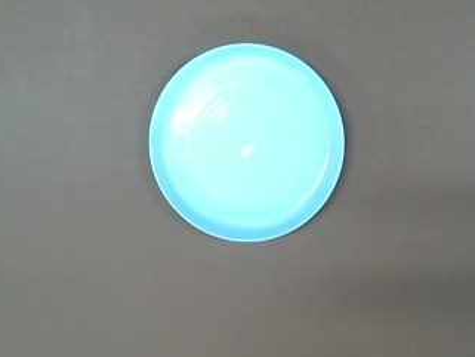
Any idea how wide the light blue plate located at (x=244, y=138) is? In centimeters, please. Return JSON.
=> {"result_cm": 18.4}
